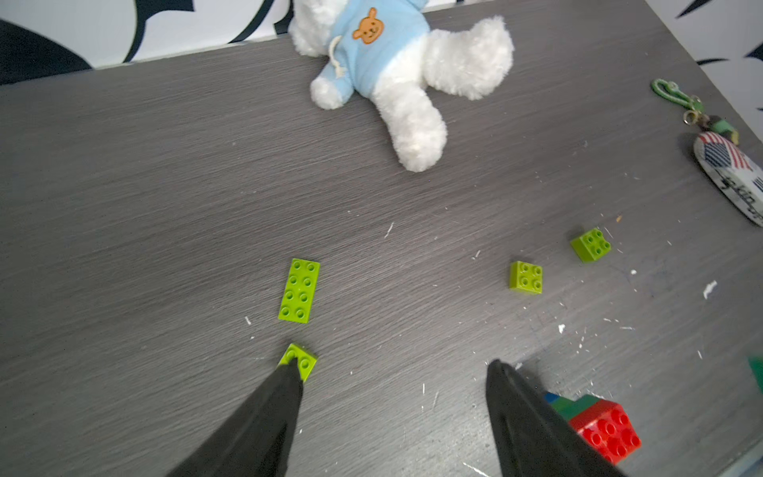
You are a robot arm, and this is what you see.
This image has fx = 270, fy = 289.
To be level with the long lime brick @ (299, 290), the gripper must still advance 17.4 centimetres.
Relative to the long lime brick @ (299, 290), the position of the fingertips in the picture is lower.
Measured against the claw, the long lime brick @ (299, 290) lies left.
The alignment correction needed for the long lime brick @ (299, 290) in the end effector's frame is 10.0 centimetres to the left and 10.4 centimetres down.
